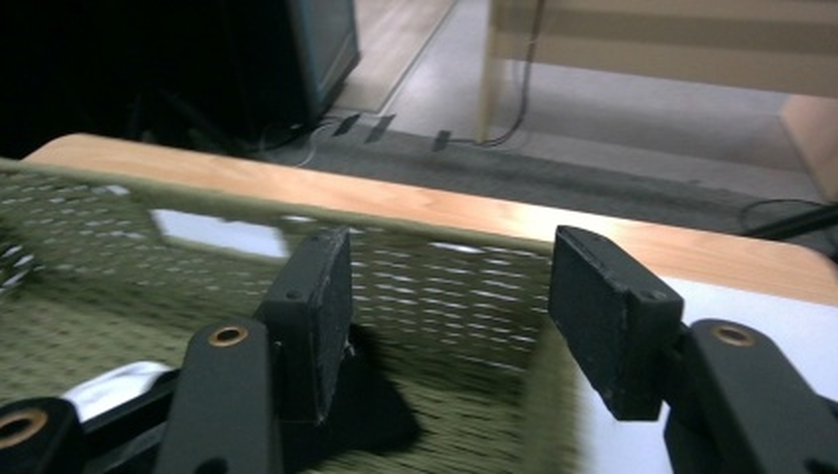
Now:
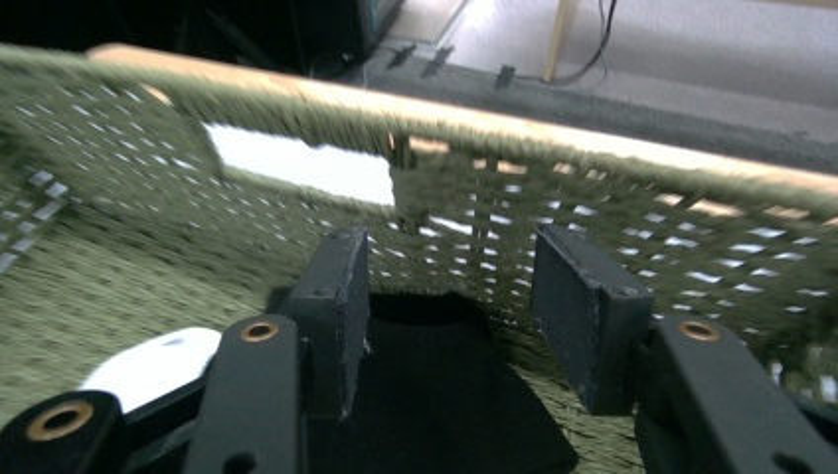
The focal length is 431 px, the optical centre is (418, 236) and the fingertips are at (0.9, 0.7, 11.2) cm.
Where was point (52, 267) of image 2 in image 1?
[16, 324]
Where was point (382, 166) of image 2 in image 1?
[280, 234]
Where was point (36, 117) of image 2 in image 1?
[12, 205]
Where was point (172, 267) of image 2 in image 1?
[123, 317]
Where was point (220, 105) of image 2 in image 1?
[164, 197]
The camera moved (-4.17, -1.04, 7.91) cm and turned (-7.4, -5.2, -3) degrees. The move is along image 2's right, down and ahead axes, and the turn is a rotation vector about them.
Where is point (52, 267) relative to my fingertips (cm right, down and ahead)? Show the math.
Match in image 1: (16, 324)
Lens distortion: small
With the camera's turn undone = (16, 324) rotated by (7.4, 5.2, 3) degrees = (86, 245)
Shift in x = 86 - 52 = 34 px
Pixels from centre = 86 - 418 = -332 px
Depth = (focal length * move right - pixels from centre * move ahead) / shift = (431 * (-4.17) - (-332) * 7.91) / 34 = (-1797.27 - (-2626.12)) / 34 = 828.85 / 34 = 24.4 cm
Right of the camera ~ -20.9 cm
Down from the camera ~ 1.8 cm
From the fingertips = (right, down, depth) - fingertips = (-20.9, 1.8, 24.4) - (0.9, 0.7, 11.2) = (-21.8, 1.1, 13.2) cm
Would closing now pinch that exact spot? no
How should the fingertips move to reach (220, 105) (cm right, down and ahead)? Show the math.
Match in image 1: (164, 197)
Lens distortion: small
With the camera's turn undone = (164, 197) rotated by (7.4, 5.2, 3) degrees = (213, 131)
Shift in y = 131 - 105 = 26 px
Pixels from centre = 131 - 236 = -105 px
Depth = (focal length * move down - pixels from centre * move ahead) / shift = (431 * (-1.04) - (-105) * 7.91) / 26 = (-448.24 - (-830.55)) / 26 = 382.31 / 26 = 14.7 cm
Right of the camera = (x - centre x) * depth / focal length = (220 - 418) * 14.7 / 431 = -6.8 cm
Down from the camera = (y - centre y) * depth / focal length = (105 - 236) * 14.7 / 431 = -4.5 cm
From the fingertips = (right, down, depth) - fingertips = (-6.8, -4.5, 14.7) - (0.9, 0.7, 11.2) = (-7.7, -5.2, 3.5) cm
Would closing now pinch that exact spot? no
